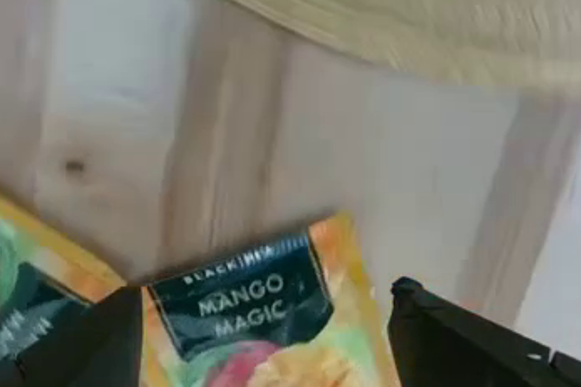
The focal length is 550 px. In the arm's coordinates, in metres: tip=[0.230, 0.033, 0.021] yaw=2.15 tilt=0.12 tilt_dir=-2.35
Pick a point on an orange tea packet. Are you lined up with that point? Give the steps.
Orange tea packet: pixel (275, 364)
Going straight down, the gripper lands at: (268, 264)
Offset right in the picture: about 0.002 m
Offset up in the picture: about -0.029 m
Picture right, in the arm's axes = (cos(yaw), sin(yaw)) = (cos(2.15), sin(2.15)) = (-0.547, 0.837)
Picture up, in the arm's axes = (-sin(yaw), cos(yaw)) = (-0.837, -0.547)
Move = offset right * picture right + offset up * picture up = 0.002 * (-0.547, 0.837) + (-0.029) * (-0.837, -0.547) = (0.023, 0.018) m
New position = tip + move = (0.230, 0.033) + (0.023, 0.018) = (0.253, 0.051) m
Length of the move = sqrt(0.023^2 + 0.018^2) = 0.029 m
Lined up (within 0.02 m)? 0.029 >= 0.02, so no
